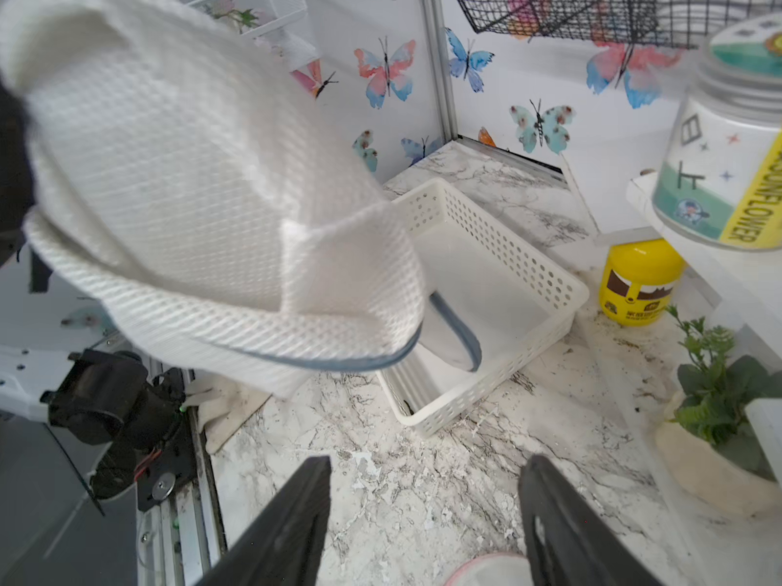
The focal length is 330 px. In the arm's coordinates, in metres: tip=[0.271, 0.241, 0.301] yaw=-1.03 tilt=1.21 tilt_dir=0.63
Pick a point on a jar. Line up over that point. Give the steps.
Jar: at (643, 269)
Where the gripper would land: (483, 570)
Gap right in the picture: about 0.196 m
Gap up in the picture: about 0.218 m
Picture right, in the arm's axes = (cos(yaw), sin(yaw)) = (cos(-1.03), sin(-1.03)) = (0.515, -0.857)
Picture up, in the arm's axes = (-sin(yaw), cos(yaw)) = (0.857, 0.515)
Move = gap right * picture right + gap up * picture up = 0.196 * (0.515, -0.857) + 0.218 * (0.857, 0.515) = (0.288, -0.056) m
Target = tip + move = (0.271, 0.241) + (0.288, -0.056) = (0.559, 0.185) m
Length of the move = sqrt(0.288^2 + (-0.056)^2) = 0.293 m
Already lined up (within 0.02 m)? 0.293 >= 0.02, so no
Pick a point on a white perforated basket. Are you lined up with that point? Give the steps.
White perforated basket: at (516, 298)
Where the gripper would land: (483, 570)
Gap right in the picture: about 0.084 m
Gap up in the picture: about 0.294 m
Picture right, in the arm's axes = (cos(yaw), sin(yaw)) = (cos(-1.03), sin(-1.03)) = (0.515, -0.857)
Picture up, in the arm's axes = (-sin(yaw), cos(yaw)) = (0.857, 0.515)
Move = gap right * picture right + gap up * picture up = 0.084 * (0.515, -0.857) + 0.294 * (0.857, 0.515) = (0.295, 0.079) m
Target = tip + move = (0.271, 0.241) + (0.295, 0.079) = (0.566, 0.320) m
Length of the move = sqrt(0.295^2 + 0.079^2) = 0.305 m
Lined up (within 0.02 m)? 0.305 >= 0.02, so no
